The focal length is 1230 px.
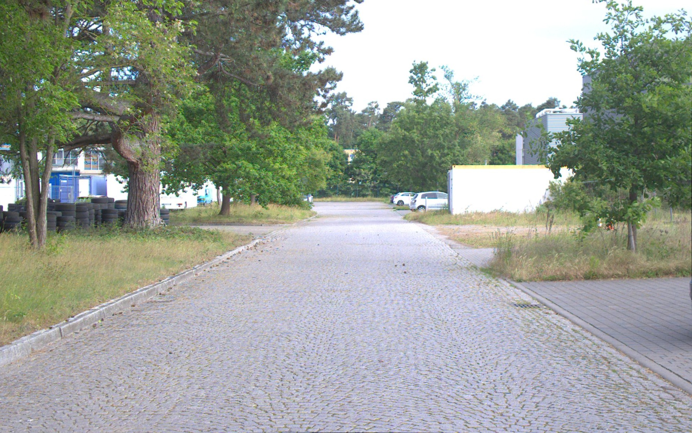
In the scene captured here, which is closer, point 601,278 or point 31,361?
point 31,361

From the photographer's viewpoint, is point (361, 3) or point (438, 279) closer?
point (438, 279)

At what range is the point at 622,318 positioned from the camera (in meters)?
16.2

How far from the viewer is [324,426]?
8149 mm

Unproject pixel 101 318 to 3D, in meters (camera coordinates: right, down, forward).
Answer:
(-3.02, 1.31, 15.39)

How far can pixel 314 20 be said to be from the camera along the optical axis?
33.4 m

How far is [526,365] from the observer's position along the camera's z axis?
11367 millimetres

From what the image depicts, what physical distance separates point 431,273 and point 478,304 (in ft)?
20.9

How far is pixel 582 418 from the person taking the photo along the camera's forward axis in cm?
877

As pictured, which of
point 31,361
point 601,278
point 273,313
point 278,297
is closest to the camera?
point 31,361

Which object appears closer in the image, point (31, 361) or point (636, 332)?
point (31, 361)

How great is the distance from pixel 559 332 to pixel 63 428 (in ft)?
24.1

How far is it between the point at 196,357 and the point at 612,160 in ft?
42.4

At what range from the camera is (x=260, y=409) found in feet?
28.7

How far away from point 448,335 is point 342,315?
2.18 meters

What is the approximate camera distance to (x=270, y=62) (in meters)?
28.6

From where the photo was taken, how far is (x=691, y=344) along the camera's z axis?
13.3 metres

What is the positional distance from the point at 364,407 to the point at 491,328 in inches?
235

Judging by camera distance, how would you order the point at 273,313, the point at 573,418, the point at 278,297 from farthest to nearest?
the point at 278,297, the point at 273,313, the point at 573,418

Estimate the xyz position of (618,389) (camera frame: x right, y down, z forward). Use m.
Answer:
(2.26, 1.45, 10.19)

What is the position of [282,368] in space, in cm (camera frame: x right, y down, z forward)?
(-53, 137, 1084)

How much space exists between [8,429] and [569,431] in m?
3.76

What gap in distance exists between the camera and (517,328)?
14.5 m
